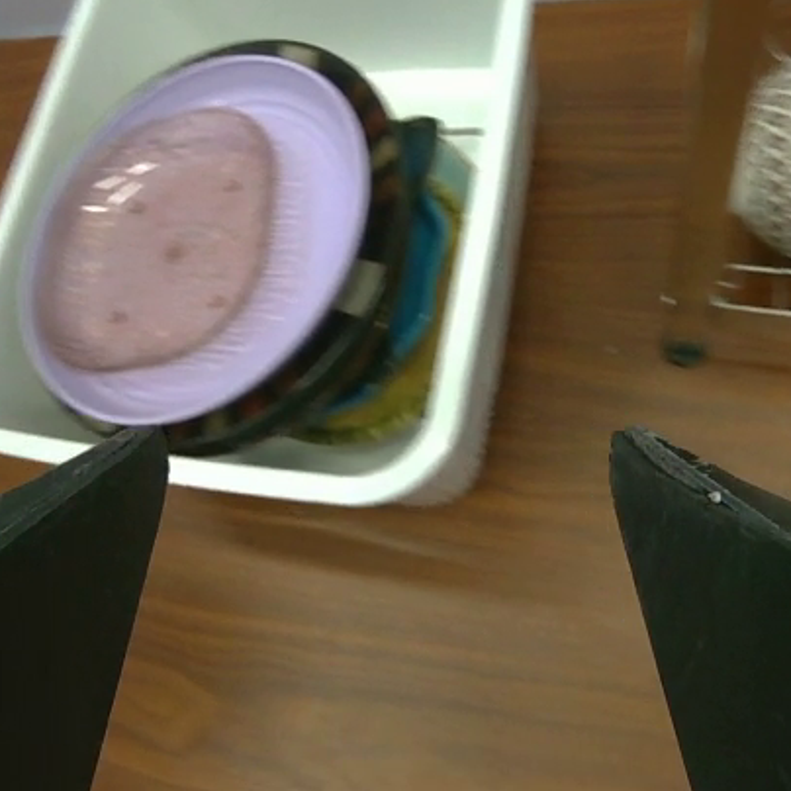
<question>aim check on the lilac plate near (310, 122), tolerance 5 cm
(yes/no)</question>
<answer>no</answer>
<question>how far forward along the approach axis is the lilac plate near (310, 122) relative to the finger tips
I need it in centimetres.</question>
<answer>25.6 cm</answer>
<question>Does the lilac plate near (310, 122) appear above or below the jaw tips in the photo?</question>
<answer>above</answer>
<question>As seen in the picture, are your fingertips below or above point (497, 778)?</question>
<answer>above</answer>
